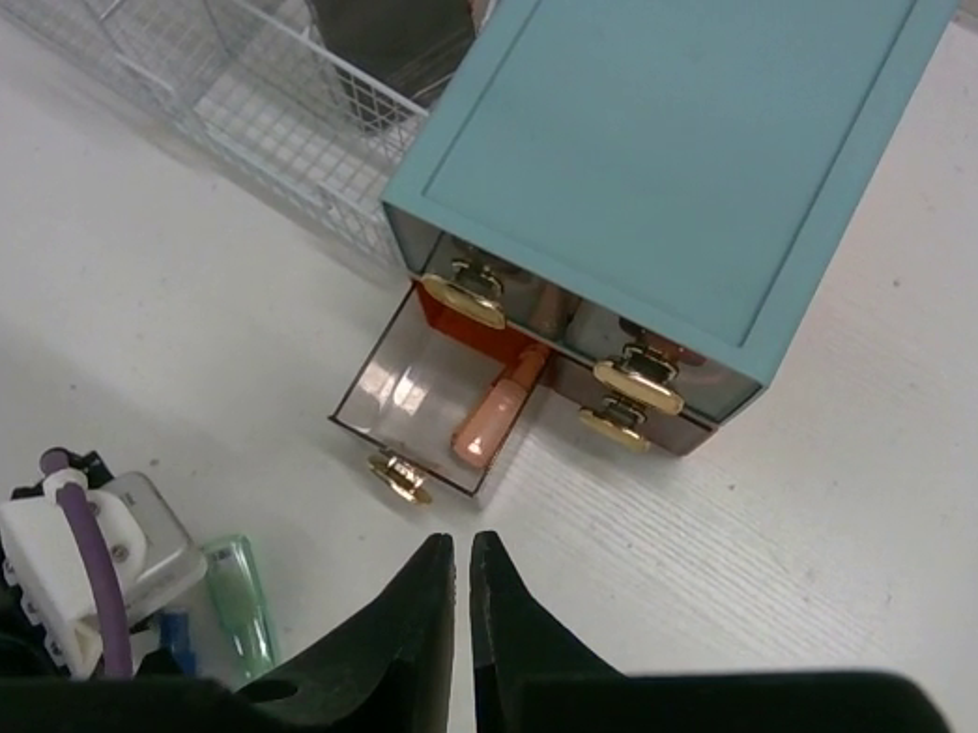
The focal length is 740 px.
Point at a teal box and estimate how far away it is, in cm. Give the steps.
Position in the image: (666, 158)
Opposite edges: (479, 38), (848, 221)
Size in the image = √((848 - 479)² + (221 - 38)²) = 412 px
Actual size ≈ 15.9 cm
Depth = focal length · actual size / size in the image = 740 · 15.9 / 412 = 28.6 cm
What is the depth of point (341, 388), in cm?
42.2
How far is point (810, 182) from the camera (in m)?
0.275
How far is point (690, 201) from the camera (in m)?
0.276
